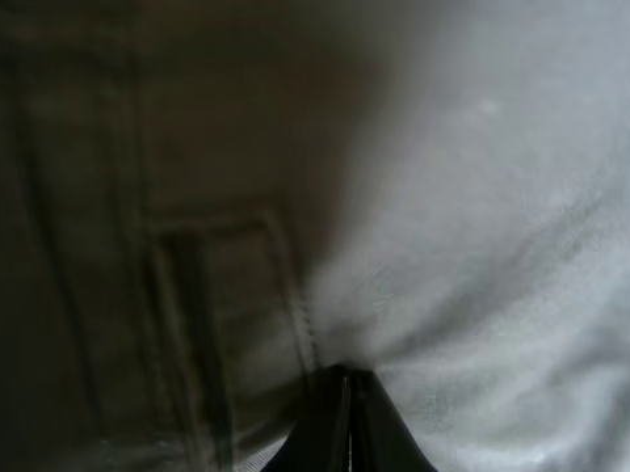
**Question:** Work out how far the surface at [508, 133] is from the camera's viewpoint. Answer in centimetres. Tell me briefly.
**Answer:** That's 8.6 cm.

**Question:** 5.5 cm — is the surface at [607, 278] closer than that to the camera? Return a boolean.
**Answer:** False

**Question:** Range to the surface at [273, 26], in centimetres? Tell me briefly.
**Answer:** Around 7.3 cm.

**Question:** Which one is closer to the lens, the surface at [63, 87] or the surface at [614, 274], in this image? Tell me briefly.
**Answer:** The surface at [63, 87], I think.

